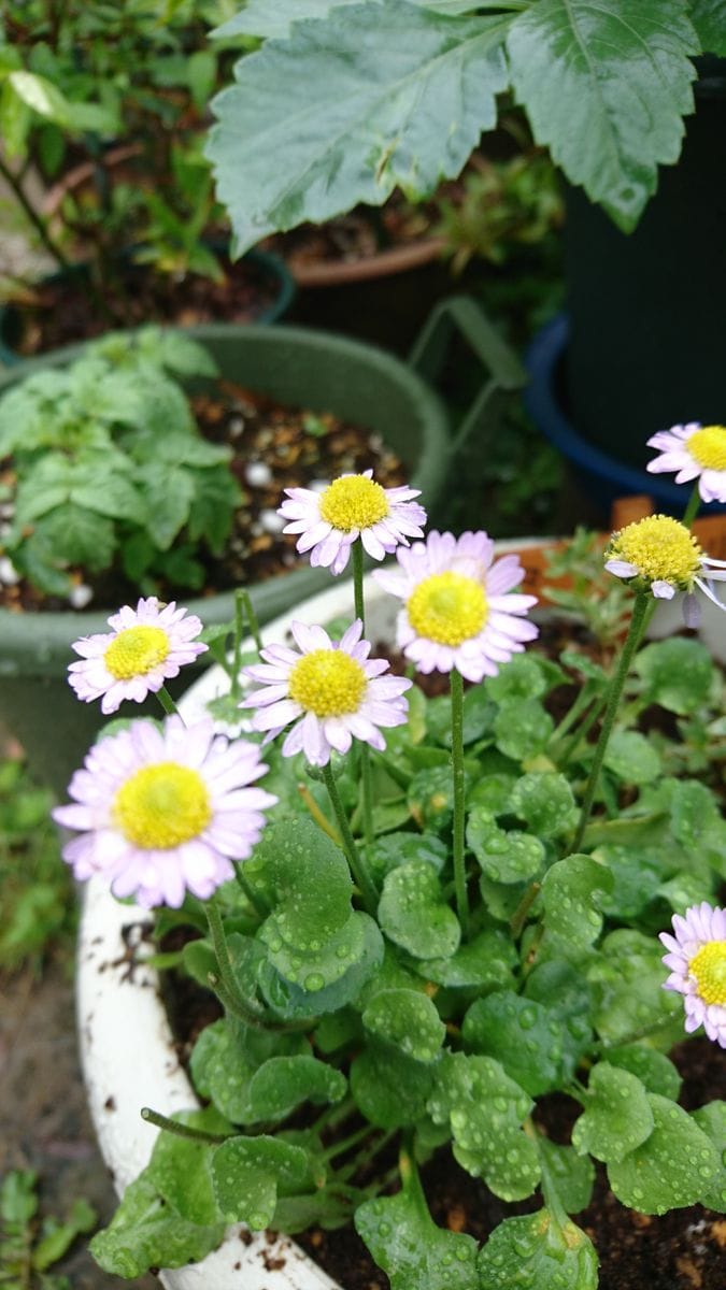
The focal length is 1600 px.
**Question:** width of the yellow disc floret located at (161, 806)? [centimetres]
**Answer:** Looks like 1.4 cm.

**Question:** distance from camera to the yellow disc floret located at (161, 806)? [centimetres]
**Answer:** 22.8 cm or so.

